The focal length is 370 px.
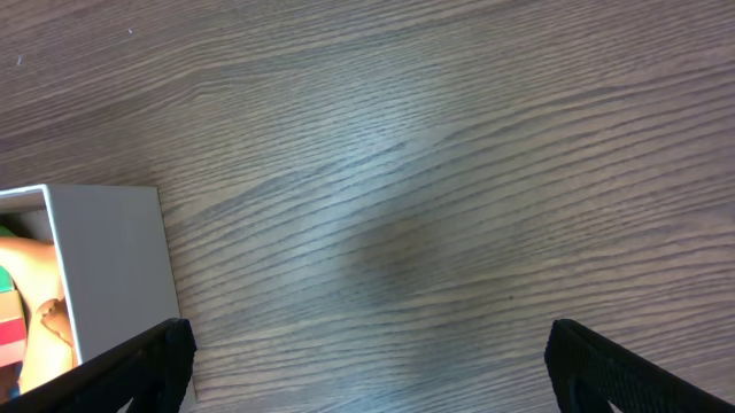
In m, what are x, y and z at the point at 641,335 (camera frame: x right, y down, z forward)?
(0.221, 0.104, 0.294)

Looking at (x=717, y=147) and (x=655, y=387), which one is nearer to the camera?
(x=655, y=387)

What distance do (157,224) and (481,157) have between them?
267 mm

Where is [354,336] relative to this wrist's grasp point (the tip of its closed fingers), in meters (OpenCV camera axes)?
(-0.008, 0.073, 0.210)

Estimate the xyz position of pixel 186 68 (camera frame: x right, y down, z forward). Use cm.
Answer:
(-14.7, -11.3, 30.6)

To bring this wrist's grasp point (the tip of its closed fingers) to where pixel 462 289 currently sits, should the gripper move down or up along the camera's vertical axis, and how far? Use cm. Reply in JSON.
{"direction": "down", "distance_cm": 3.3}

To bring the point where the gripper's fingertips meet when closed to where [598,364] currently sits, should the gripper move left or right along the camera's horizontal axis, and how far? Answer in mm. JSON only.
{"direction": "right", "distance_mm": 47}

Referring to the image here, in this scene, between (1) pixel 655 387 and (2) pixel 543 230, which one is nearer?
(1) pixel 655 387

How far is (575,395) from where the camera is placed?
0.082 metres

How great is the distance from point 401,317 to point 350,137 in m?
0.152

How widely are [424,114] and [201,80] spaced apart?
18.5 centimetres

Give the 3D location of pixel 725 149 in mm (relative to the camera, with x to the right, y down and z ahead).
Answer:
(280, -43, 286)

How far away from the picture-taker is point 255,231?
0.306m

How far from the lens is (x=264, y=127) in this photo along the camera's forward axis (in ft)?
0.997

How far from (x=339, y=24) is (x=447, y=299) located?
0.782 ft

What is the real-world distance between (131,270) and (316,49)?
216mm

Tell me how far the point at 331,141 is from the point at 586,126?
0.662 feet

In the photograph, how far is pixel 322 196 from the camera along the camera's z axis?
303mm

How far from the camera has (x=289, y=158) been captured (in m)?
0.303

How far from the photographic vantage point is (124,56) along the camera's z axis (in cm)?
30.8

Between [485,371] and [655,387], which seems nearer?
[655,387]

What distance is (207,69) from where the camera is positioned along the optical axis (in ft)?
1.000

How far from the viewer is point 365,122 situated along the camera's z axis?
300mm

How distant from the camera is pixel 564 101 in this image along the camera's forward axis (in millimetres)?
291

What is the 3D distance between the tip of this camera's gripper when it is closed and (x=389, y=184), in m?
0.213
